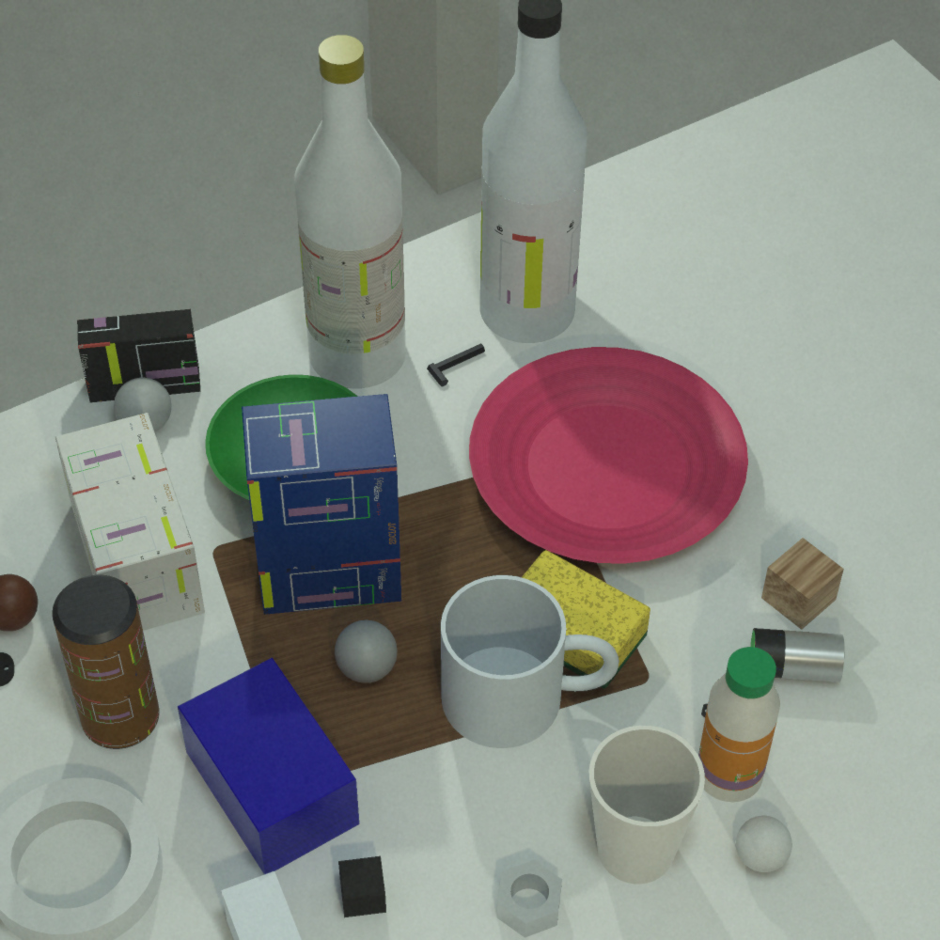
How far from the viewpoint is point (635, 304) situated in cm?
162.5

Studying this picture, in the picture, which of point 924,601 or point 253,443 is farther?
point 924,601

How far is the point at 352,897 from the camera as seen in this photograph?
1.270 metres

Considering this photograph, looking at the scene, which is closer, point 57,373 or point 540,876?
point 540,876

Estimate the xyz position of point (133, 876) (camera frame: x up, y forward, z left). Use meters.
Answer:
(-0.256, 1.281, 0.212)

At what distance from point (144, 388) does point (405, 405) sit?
198 mm

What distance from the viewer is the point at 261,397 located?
1.539m

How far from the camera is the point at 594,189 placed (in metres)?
1.706

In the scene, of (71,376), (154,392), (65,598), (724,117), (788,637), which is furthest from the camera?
(71,376)

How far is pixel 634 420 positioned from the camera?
1.543 metres

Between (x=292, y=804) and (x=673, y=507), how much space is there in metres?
0.385

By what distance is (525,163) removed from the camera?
1.451 meters

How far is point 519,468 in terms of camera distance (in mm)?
1510

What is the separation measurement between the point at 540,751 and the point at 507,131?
438mm

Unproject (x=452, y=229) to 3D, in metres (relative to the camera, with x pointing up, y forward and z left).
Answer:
(0.198, 1.675, 0.014)

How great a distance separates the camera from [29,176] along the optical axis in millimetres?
2934

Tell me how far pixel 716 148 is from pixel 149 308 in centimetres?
122.2

